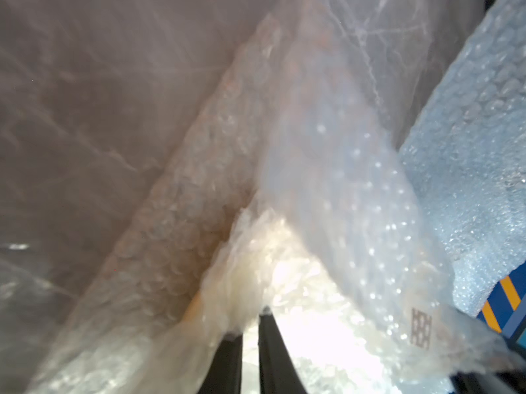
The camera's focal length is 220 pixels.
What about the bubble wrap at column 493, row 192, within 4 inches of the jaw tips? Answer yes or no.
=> no
